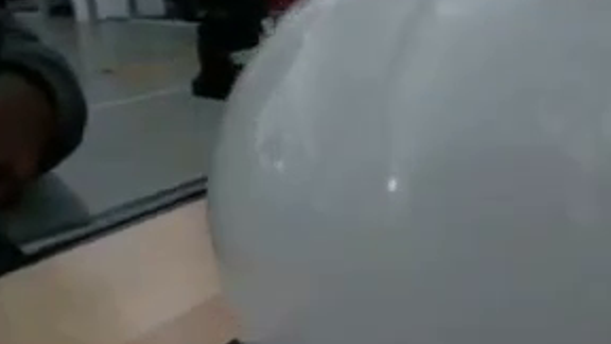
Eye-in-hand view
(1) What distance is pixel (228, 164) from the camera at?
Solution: 0.065 m or so.
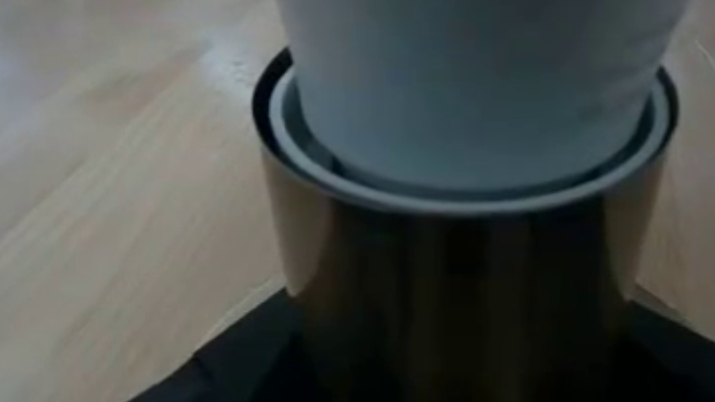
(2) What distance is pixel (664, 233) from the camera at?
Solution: 0.156 m or so.
